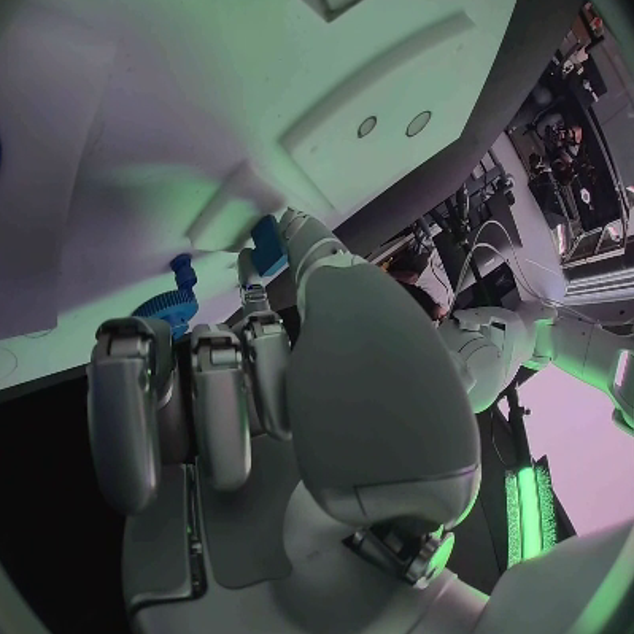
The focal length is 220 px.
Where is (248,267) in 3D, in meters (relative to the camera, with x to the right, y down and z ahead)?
(-0.044, -0.025, 0.131)

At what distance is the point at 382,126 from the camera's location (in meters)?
0.10

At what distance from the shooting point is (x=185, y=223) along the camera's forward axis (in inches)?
3.72

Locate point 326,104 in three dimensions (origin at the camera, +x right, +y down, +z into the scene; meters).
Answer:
(0.005, -0.076, 0.078)

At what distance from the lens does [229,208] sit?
9.7cm

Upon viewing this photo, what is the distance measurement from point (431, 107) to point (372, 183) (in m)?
0.08

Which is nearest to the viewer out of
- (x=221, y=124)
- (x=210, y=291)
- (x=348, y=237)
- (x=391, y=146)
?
(x=221, y=124)

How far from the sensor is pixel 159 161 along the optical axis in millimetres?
56

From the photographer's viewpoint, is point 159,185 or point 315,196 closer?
point 159,185

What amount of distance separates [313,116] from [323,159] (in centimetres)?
2.6

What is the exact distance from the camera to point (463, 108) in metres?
0.12

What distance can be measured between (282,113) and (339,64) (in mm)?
29

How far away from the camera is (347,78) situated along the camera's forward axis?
7.0 cm

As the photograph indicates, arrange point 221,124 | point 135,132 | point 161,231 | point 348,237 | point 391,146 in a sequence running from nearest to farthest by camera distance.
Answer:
1. point 135,132
2. point 221,124
3. point 161,231
4. point 391,146
5. point 348,237

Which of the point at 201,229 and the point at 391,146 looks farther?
the point at 391,146

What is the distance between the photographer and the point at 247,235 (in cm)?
13.1

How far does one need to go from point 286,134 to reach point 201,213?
0.180 feet

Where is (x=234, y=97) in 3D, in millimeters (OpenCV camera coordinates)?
(-28, -60, 54)

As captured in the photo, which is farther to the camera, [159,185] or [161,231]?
[161,231]

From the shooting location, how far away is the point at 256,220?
12.2 cm

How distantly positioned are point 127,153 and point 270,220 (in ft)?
0.28

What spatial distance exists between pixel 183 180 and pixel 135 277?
0.07 metres

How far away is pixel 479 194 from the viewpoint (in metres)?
0.98
